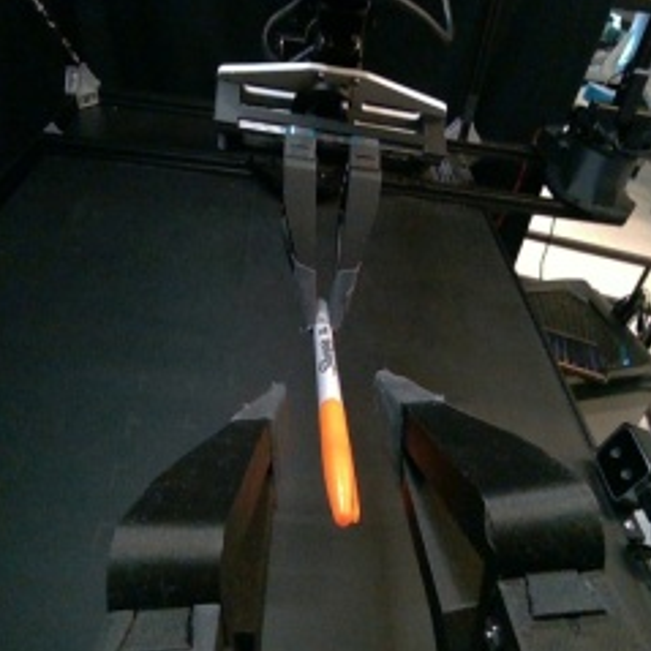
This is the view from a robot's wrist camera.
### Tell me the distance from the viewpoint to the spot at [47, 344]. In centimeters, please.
44.9

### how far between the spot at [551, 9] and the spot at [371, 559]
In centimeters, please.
84.7

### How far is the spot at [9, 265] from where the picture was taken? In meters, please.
0.514

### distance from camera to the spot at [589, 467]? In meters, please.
0.445

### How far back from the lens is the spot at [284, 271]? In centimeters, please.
57.5

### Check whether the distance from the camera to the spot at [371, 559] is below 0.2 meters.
nope

